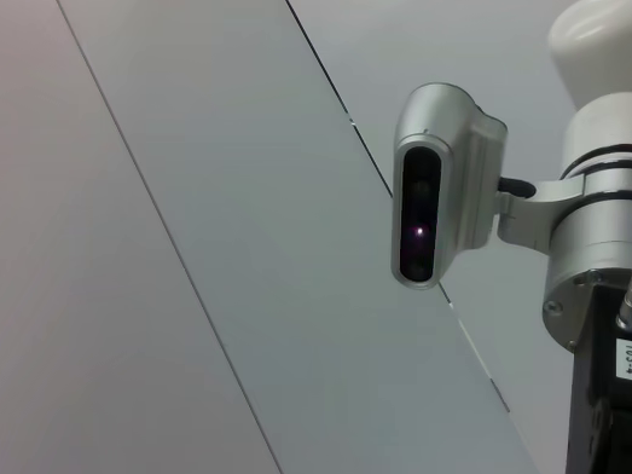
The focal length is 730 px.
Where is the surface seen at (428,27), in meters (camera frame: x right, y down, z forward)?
(0.132, -0.246, 0.880)

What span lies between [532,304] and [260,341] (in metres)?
0.388

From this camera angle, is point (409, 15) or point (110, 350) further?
point (409, 15)

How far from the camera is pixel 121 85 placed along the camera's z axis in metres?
0.649

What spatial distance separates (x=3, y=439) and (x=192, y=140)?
0.335 meters

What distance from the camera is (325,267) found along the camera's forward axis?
0.753m

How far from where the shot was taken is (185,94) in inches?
27.93

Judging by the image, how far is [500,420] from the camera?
87.9 cm

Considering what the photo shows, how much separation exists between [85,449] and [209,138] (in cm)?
33.3

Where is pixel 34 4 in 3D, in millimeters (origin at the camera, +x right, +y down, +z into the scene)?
(-236, -196, 621)

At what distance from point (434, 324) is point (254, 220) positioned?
0.284m

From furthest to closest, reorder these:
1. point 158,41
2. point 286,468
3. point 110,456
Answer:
1. point 158,41
2. point 286,468
3. point 110,456

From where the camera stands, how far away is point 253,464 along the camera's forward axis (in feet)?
1.856

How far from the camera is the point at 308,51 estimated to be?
3.090ft

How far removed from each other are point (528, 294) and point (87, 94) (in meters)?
0.544

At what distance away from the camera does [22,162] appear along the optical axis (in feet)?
1.765

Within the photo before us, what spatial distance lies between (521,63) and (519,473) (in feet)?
1.521

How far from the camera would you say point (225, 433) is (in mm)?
560

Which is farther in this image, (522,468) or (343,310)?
(522,468)

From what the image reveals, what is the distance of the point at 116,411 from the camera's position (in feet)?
1.644

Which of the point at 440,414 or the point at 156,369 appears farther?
the point at 440,414

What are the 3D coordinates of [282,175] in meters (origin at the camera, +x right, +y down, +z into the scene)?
(-0.035, -0.064, 0.771)

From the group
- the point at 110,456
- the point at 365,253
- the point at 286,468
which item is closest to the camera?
the point at 110,456
